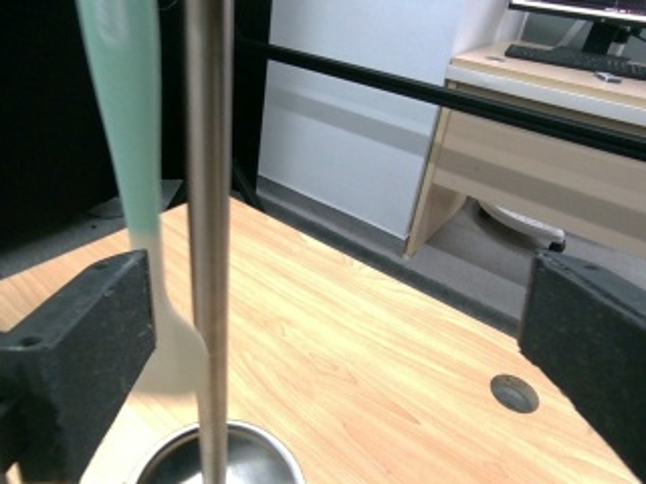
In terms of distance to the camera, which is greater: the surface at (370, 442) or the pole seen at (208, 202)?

surface at (370, 442)

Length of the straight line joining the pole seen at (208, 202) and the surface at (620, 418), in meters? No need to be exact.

0.16

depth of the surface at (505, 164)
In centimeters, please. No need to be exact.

138

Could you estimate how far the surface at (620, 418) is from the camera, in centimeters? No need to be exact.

8

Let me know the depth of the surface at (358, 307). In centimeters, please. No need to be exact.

56

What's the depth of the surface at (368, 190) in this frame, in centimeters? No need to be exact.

169

